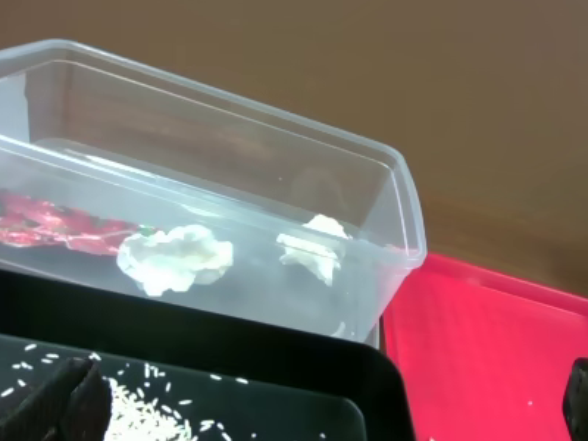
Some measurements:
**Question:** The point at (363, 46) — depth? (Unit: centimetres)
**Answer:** 54.2 centimetres

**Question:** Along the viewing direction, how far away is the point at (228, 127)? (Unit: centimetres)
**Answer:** 43.2 centimetres

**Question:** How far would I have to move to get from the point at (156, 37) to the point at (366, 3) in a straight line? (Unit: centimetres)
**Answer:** 23.8 centimetres

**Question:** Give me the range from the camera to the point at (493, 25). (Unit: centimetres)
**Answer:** 52.2 centimetres

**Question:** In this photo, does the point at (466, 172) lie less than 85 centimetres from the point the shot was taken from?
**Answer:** Yes

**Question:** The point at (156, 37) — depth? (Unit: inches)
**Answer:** 21.6 inches

